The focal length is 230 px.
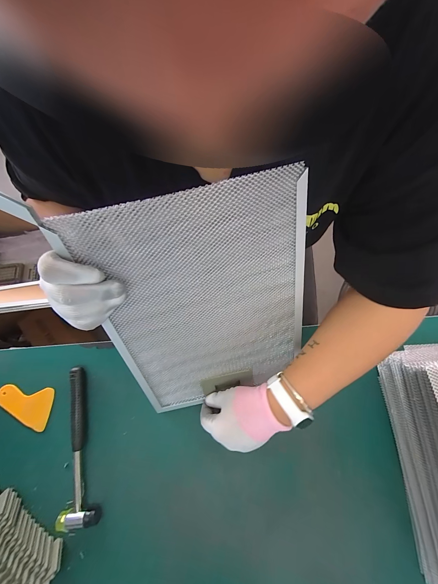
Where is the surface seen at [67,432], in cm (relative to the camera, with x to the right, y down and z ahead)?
(-26.3, 24.5, 39.8)

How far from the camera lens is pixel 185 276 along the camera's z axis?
263 mm

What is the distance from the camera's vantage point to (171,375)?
359 mm

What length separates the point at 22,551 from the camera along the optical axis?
1.110 feet

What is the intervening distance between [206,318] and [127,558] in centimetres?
41.5

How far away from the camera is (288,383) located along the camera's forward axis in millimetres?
300

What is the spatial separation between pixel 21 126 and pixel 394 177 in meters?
0.331

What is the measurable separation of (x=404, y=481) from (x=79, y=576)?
53.9 cm

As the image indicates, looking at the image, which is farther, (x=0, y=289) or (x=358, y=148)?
(x=0, y=289)

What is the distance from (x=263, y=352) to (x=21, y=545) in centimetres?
46.3

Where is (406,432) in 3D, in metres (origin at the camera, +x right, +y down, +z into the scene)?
(0.303, 0.227, 0.373)

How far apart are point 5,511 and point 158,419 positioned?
0.844 feet

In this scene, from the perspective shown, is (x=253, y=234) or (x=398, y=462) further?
(x=398, y=462)

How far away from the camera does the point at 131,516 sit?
380 mm

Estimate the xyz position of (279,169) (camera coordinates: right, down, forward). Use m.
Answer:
(0.057, -0.117, 0.220)

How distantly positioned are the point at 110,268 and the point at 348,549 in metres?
0.549

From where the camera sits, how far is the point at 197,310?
299 mm

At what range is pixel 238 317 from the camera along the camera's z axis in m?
0.318

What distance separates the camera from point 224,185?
215mm

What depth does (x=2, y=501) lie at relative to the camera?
1.193 ft

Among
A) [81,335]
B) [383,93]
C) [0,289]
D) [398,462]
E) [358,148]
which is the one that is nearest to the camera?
[383,93]

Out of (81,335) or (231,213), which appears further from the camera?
(81,335)

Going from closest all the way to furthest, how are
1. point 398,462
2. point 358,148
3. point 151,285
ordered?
point 358,148
point 151,285
point 398,462
